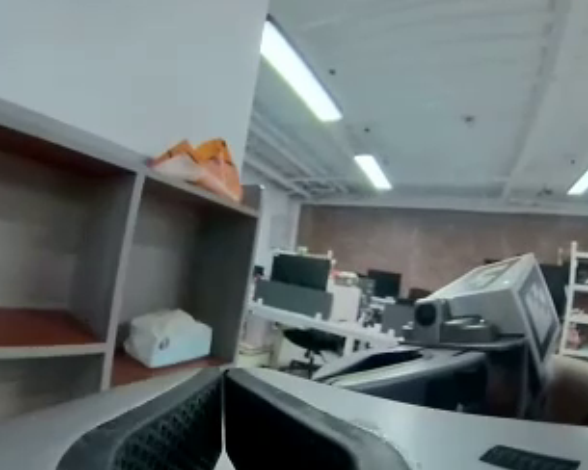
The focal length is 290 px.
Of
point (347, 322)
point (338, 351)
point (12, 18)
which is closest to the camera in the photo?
point (12, 18)

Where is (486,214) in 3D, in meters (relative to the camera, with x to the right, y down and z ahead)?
(3.076, -0.301, 4.474)

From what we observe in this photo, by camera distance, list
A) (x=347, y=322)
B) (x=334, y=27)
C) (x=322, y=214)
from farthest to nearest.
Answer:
(x=322, y=214), (x=347, y=322), (x=334, y=27)

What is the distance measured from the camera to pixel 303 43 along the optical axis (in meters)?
2.121

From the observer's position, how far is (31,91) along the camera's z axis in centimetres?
25.9

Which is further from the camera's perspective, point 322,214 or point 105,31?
point 322,214

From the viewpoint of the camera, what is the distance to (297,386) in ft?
0.334

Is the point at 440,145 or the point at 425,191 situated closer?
the point at 440,145

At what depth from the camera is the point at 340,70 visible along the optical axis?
7.983 feet

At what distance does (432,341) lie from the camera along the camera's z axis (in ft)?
0.678

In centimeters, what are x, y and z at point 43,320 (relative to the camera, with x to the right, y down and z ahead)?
(-30.1, 11.2, 26.6)

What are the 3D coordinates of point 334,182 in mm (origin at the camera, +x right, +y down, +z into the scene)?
(691, -883, 4960)

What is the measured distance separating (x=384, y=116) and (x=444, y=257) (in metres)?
2.574

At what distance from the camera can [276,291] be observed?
2.766 meters

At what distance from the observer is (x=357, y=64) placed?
2323 millimetres

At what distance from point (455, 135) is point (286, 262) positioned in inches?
96.41

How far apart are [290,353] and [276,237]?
238.6cm

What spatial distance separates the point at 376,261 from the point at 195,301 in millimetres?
4751

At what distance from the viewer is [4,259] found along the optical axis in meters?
0.253

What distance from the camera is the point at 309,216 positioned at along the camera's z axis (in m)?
5.650

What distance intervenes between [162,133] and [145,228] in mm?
175

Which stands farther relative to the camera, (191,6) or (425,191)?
(425,191)

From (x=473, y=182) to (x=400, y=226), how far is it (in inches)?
53.39
